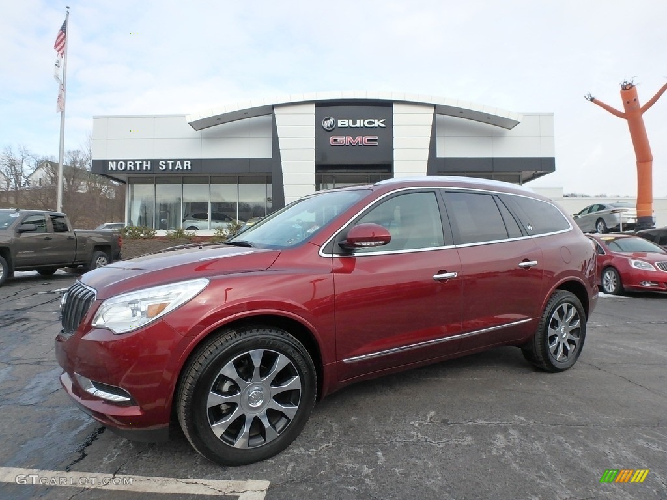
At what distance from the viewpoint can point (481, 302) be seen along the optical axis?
3.32 meters

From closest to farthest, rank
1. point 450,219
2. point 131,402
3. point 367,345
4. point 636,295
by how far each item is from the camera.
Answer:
point 131,402
point 367,345
point 450,219
point 636,295

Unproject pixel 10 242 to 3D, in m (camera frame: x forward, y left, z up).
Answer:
(9.15, 7.22, 0.17)

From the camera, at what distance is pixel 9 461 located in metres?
2.43

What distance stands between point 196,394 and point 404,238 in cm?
179

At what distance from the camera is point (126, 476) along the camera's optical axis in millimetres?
2277

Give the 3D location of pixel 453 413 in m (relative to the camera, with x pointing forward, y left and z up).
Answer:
(3.04, -0.89, -1.22)

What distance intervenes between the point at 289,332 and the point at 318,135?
58.6 feet

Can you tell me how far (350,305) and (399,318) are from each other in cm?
43

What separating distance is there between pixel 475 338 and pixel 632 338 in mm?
3531

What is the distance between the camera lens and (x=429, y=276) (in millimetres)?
3043

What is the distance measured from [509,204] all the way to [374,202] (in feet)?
5.11

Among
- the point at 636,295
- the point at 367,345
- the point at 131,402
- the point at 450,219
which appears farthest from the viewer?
the point at 636,295

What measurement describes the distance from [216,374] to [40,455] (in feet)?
4.29

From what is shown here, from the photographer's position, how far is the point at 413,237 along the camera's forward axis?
3160 mm

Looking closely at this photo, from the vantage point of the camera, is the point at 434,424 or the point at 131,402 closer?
the point at 131,402

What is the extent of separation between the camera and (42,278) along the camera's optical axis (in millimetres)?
10797

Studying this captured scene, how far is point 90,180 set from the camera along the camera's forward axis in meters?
39.6

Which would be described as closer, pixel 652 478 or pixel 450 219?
pixel 652 478

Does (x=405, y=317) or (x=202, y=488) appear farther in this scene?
(x=405, y=317)

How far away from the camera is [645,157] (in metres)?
20.8

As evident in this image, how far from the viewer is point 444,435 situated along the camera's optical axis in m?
2.72

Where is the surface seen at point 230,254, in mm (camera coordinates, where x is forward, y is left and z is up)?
(2643, 663, -32)
